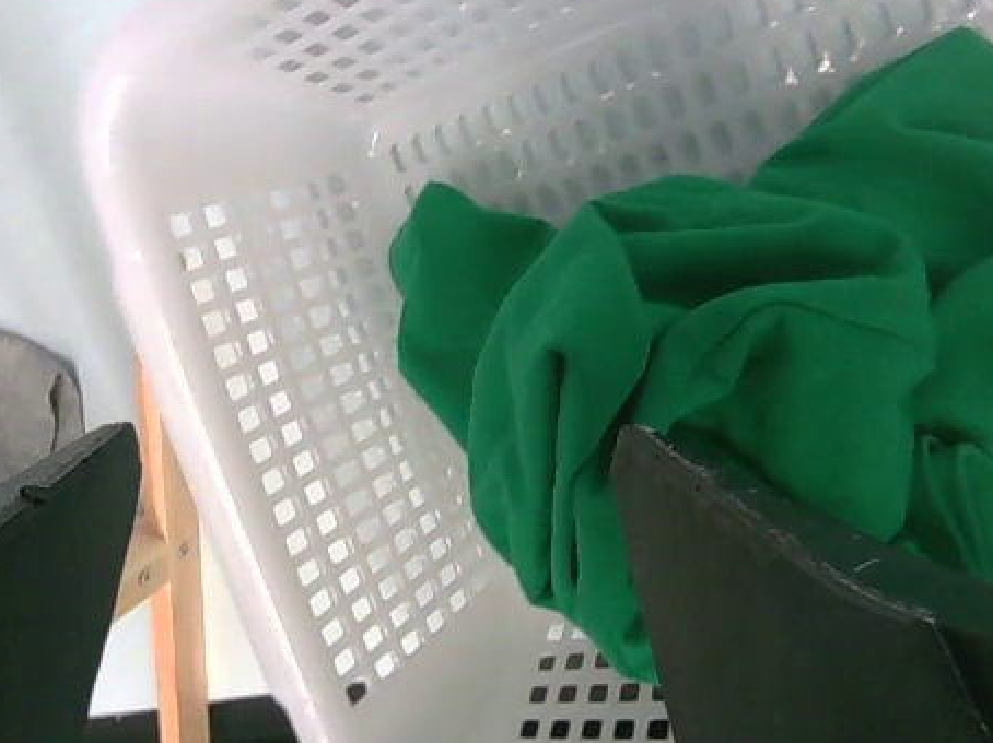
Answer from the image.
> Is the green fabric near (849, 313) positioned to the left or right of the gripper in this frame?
right
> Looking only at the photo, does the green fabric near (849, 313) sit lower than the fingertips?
no
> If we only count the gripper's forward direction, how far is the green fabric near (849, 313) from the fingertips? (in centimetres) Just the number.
2.2
